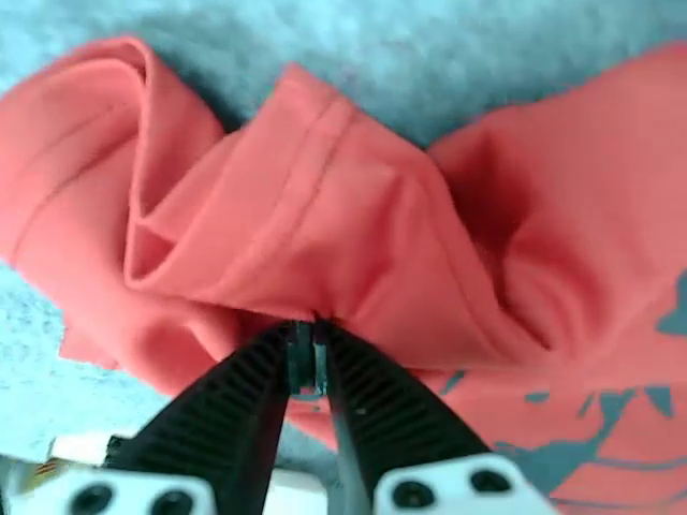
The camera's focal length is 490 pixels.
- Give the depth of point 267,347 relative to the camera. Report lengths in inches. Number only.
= 4.6
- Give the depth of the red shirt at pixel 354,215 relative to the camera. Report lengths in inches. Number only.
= 4.6
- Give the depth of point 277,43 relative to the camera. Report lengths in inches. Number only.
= 4.8
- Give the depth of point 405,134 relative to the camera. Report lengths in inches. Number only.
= 5.4
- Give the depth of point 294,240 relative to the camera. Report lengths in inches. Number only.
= 4.8
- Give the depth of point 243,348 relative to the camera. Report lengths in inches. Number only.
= 4.6
